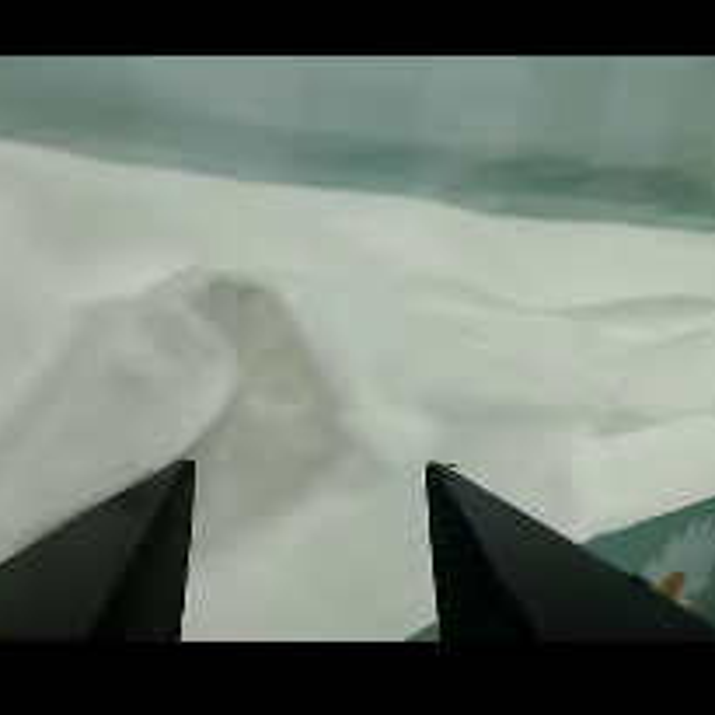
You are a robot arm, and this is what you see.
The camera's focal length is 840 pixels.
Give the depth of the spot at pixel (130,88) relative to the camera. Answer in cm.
about 17 cm
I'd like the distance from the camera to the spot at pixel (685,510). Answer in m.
about 0.48 m
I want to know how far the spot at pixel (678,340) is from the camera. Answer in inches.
about 15 in
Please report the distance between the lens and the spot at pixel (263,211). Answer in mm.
about 203 mm
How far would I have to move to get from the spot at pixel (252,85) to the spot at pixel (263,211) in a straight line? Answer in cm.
about 3 cm
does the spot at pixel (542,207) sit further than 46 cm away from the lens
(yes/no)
no
